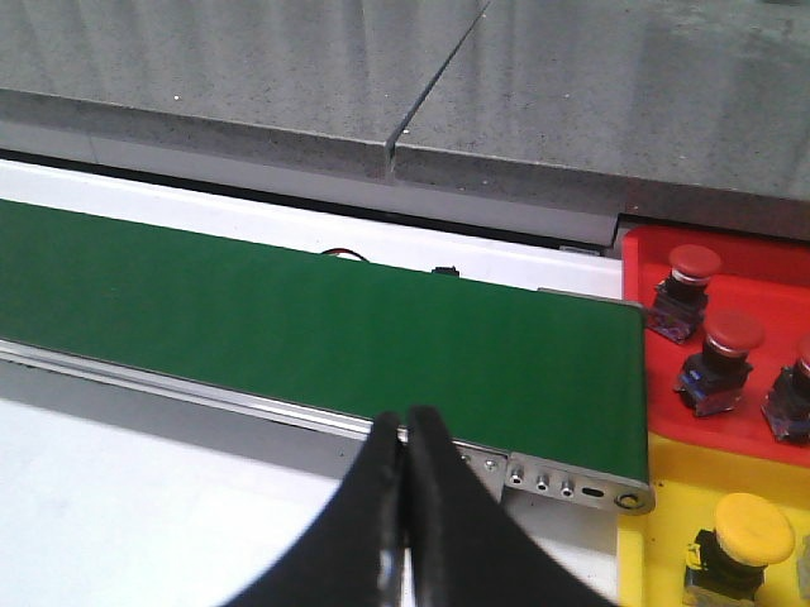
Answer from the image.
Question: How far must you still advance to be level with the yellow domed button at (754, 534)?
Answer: 153 mm in the pointing direction.

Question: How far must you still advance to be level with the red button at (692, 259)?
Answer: 363 mm in the pointing direction.

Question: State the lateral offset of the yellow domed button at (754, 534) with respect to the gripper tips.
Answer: Probably 172 mm right.

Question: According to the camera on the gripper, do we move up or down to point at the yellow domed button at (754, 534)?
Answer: I'd say down.

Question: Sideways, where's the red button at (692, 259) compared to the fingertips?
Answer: Roughly 219 mm right.

